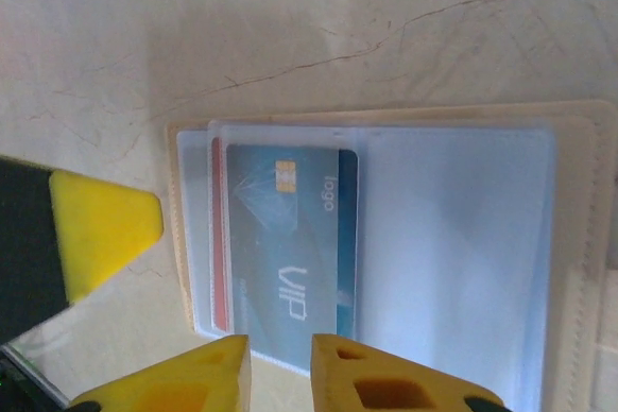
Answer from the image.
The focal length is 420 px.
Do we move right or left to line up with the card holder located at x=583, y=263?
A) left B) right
B) right
